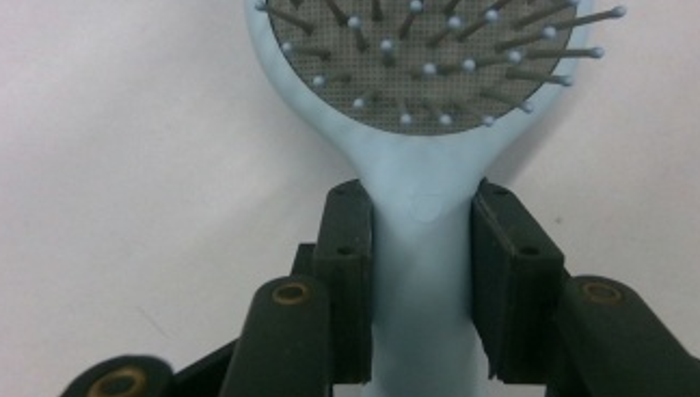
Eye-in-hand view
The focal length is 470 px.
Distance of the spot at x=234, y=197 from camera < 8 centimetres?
No

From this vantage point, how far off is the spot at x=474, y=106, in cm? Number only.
8.7

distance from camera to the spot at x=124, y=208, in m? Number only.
0.131

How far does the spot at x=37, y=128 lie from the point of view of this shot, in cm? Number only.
13.4

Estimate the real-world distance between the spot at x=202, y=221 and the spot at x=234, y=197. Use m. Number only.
0.011

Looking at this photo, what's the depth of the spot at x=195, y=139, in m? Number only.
0.131

